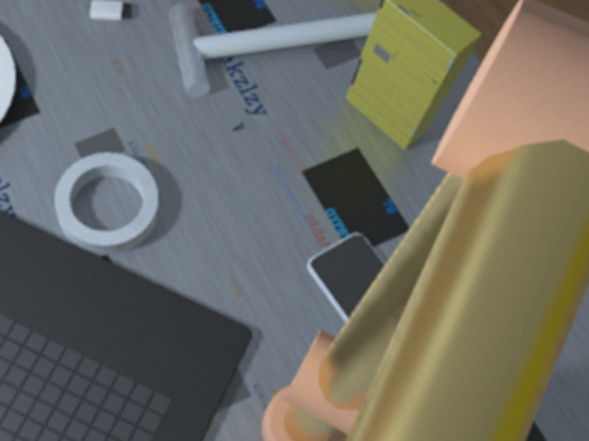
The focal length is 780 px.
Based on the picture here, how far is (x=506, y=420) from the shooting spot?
22.0cm

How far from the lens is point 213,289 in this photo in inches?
30.64

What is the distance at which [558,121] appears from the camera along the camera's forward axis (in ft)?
0.789

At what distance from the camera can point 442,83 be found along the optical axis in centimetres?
77.4

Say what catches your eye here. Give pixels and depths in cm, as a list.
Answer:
- hammer (251,42): 88.6 cm

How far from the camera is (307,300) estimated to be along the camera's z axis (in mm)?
788

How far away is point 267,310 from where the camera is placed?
777 millimetres

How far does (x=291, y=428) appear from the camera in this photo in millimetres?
671
